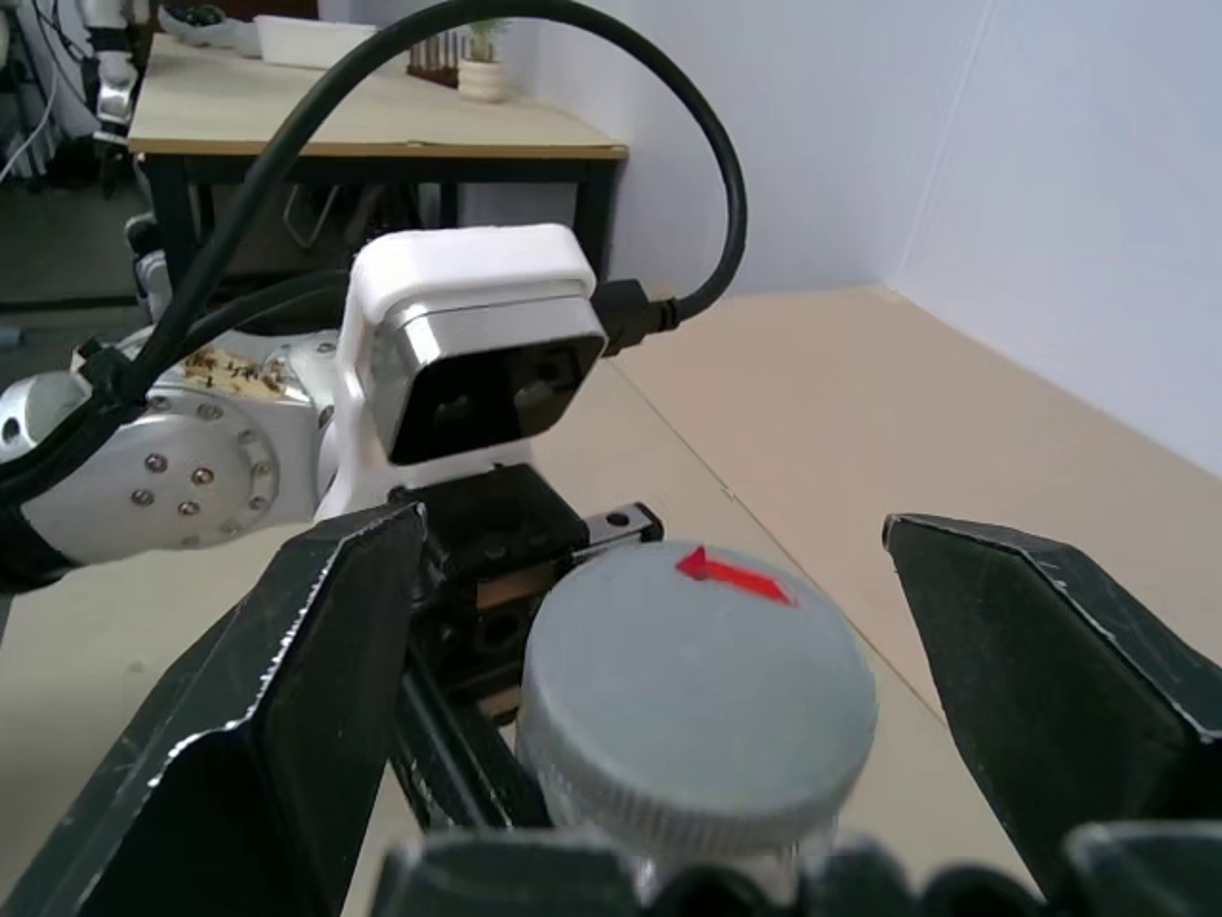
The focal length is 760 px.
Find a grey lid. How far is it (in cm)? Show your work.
Position in the image: (688, 698)
Endpoints: (521, 690), (873, 738)
Size in the image = sqrt((873 - 521)**2 + (738 - 690)**2) = 355 px
True size ~ 4.4 cm
Depth = focal length * true size / size in the image = 760 * 4.4 / 355 = 9.4 cm
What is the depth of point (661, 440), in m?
0.546
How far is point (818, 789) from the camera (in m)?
0.085
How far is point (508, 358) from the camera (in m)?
0.139
